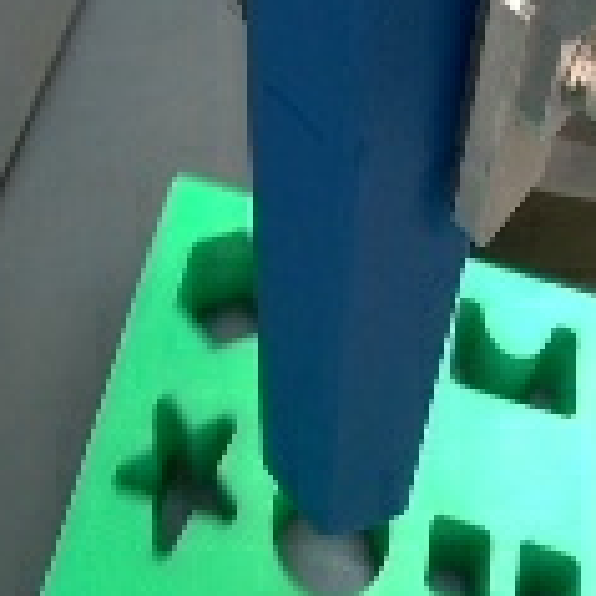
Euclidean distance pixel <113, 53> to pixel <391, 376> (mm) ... 386
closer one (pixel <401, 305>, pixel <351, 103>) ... pixel <351, 103>
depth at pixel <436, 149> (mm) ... 145
